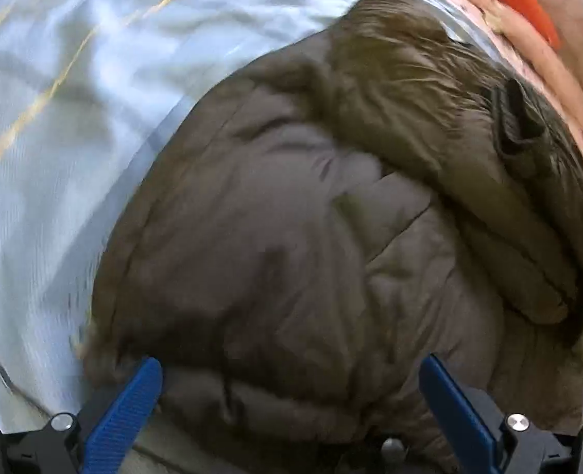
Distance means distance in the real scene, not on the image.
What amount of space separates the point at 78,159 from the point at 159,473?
0.574ft

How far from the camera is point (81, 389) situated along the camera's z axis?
11.3 centimetres

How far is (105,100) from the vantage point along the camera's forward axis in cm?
16.2

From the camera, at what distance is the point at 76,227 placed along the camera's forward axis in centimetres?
13.7

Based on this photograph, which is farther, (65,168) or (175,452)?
(65,168)

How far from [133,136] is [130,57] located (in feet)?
0.245

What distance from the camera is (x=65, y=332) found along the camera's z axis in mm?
119

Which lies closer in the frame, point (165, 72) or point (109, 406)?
point (109, 406)

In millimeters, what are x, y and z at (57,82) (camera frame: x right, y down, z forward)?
(-157, -110, 151)

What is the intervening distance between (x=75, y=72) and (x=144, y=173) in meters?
0.105

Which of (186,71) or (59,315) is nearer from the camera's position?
(59,315)

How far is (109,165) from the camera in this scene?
153mm

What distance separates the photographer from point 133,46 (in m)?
0.181

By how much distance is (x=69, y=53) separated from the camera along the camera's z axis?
0.160 m

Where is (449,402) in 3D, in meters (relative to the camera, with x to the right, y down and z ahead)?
(0.048, 0.049, 0.077)

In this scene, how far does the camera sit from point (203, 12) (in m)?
0.219

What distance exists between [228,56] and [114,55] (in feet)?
0.283
